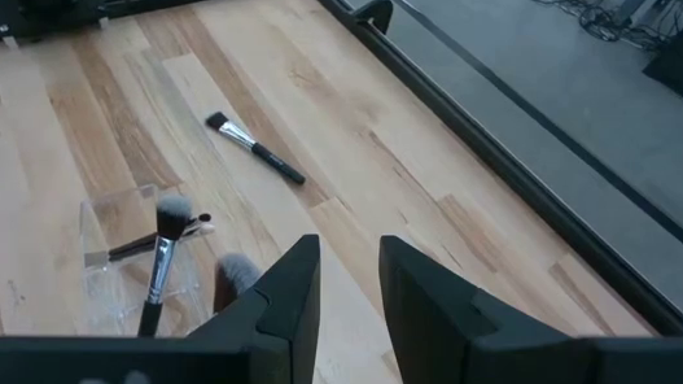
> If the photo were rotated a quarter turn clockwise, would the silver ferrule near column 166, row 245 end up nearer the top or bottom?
Top
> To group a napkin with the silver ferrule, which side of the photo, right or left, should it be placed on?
Left
